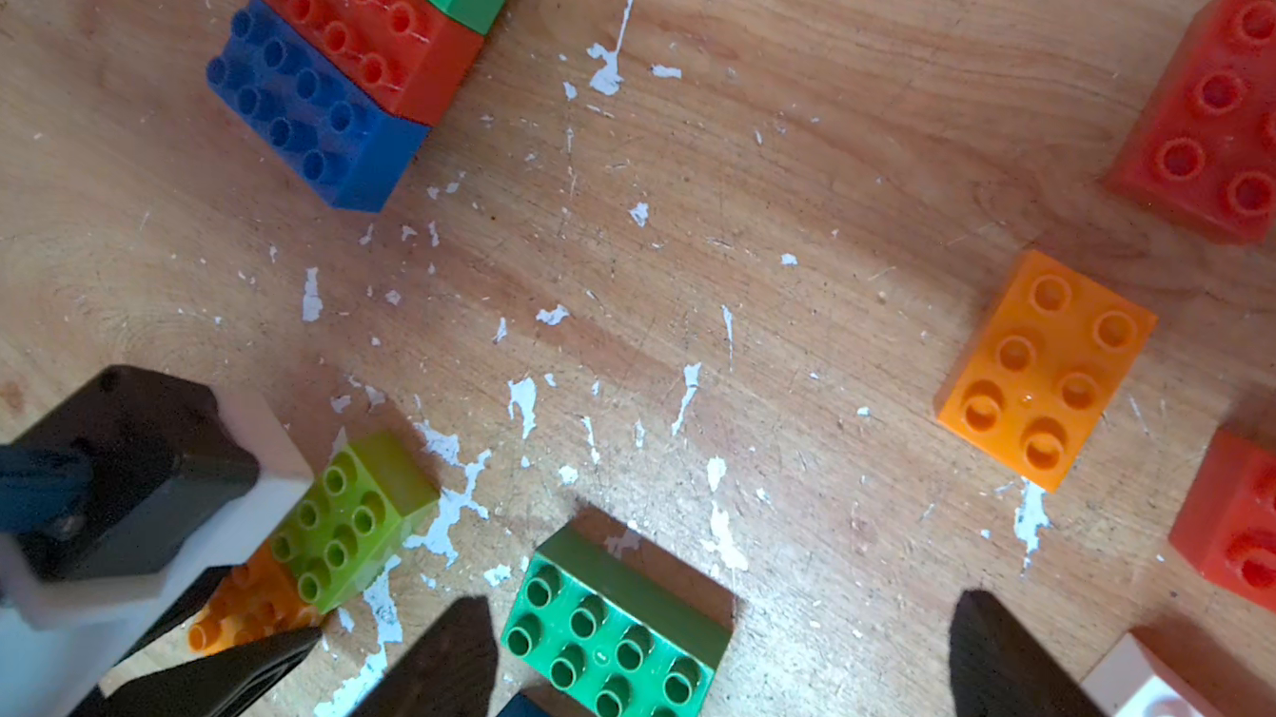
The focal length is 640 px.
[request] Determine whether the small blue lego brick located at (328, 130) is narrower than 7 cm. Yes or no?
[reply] Yes.
